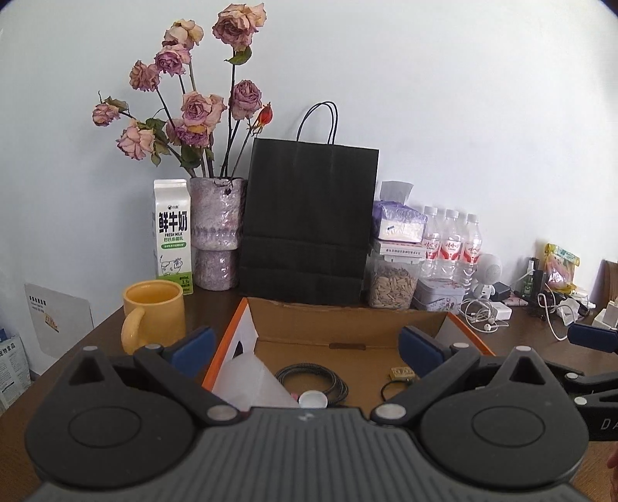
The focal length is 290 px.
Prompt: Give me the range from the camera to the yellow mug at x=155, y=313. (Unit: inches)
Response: ~13.5 in

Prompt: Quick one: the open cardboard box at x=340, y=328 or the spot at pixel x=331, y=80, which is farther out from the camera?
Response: The spot at pixel x=331, y=80

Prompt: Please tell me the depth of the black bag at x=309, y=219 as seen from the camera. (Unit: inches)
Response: ~22.2 in

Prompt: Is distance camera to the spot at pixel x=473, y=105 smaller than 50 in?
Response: Yes

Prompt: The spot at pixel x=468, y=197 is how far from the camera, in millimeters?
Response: ~651 mm

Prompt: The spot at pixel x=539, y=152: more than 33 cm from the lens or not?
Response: Yes

